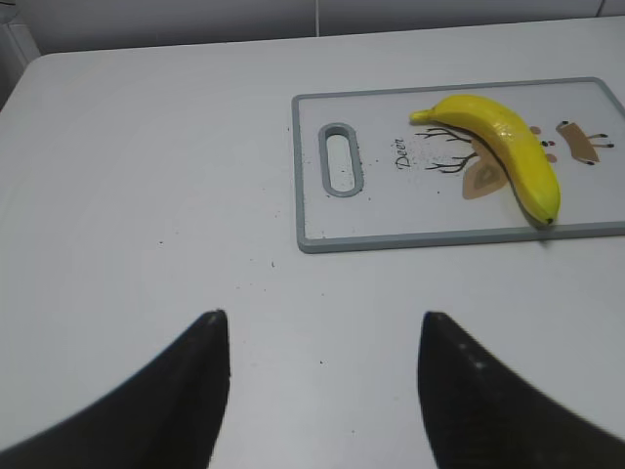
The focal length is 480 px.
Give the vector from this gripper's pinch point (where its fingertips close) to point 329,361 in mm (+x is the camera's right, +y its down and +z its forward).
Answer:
(8, 72, 235)

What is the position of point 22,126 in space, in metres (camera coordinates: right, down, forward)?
(-0.331, -0.105, 0.547)

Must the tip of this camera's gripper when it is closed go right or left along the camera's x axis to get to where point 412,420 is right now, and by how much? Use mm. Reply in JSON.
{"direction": "right", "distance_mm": 63}

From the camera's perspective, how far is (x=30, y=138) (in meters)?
0.534

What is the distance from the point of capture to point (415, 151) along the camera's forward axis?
19.24 inches

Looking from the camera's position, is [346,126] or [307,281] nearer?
[307,281]

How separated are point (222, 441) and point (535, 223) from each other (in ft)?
1.021

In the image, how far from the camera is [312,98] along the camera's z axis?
55.6 centimetres

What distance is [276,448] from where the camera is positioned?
1.040 ft

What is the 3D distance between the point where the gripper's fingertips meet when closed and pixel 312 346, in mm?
251

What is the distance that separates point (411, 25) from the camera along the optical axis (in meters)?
0.687

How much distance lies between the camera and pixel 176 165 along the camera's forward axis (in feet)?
1.631

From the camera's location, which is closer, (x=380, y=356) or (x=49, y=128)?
(x=380, y=356)

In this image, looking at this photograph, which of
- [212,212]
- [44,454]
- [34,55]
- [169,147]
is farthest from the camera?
[34,55]

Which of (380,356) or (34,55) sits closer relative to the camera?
(380,356)

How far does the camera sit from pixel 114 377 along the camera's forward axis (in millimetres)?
353

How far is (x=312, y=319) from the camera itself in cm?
37.7

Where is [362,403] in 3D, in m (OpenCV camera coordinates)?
(0.033, 0.127, 0.334)

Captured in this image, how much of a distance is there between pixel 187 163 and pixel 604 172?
0.410m

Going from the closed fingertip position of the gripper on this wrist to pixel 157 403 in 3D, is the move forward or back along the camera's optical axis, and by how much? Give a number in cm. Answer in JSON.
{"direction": "back", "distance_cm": 4.3}

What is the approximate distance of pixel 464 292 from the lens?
0.388 metres

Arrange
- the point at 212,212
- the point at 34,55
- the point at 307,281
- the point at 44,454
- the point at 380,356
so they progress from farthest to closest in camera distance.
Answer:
the point at 34,55
the point at 212,212
the point at 307,281
the point at 380,356
the point at 44,454

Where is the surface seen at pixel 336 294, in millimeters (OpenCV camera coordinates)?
(17, 61, 391)

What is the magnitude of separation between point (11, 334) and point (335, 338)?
253 mm

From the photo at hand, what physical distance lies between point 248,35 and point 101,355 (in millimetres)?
492

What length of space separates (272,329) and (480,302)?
166mm

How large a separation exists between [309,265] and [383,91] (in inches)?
9.99
